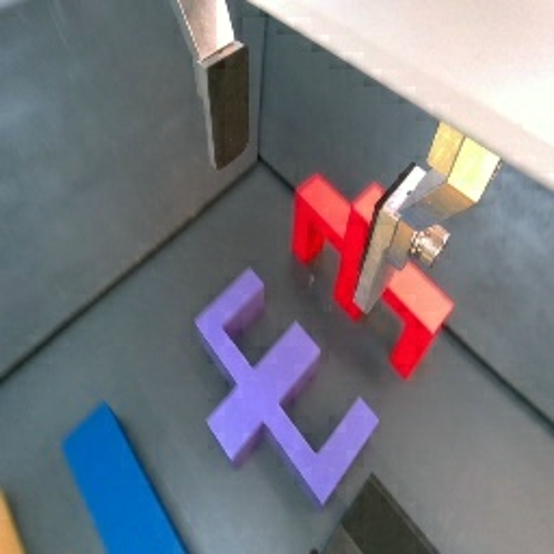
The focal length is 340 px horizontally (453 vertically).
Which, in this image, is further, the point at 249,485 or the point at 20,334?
the point at 20,334

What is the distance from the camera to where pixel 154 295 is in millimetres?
356

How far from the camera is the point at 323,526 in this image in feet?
0.851

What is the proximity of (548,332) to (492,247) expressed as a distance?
6.8 centimetres

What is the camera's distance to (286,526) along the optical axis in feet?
0.851

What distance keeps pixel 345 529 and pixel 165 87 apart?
1.195 ft

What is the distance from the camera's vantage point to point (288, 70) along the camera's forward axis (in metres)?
0.415

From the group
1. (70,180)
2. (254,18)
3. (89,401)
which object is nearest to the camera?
(89,401)

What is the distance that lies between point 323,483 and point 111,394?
0.196 meters

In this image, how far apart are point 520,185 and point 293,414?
0.250 metres

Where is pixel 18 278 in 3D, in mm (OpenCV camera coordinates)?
(-232, -1, 309)

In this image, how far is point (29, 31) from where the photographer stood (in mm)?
301

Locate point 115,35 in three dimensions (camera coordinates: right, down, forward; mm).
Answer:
(-156, -185, 339)

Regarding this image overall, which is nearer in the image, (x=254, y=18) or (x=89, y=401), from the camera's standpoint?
(x=89, y=401)

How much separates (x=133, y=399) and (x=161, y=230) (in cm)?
14.2

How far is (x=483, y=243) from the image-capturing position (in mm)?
311

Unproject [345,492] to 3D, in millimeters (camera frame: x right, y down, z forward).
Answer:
(60, 128, 270)

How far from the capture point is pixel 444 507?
10.42 inches

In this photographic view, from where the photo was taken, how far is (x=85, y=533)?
25.7 cm

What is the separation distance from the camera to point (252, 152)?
0.435 metres

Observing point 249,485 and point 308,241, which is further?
point 308,241

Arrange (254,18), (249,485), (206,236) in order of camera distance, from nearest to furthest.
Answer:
(249,485), (206,236), (254,18)

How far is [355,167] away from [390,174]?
0.128ft
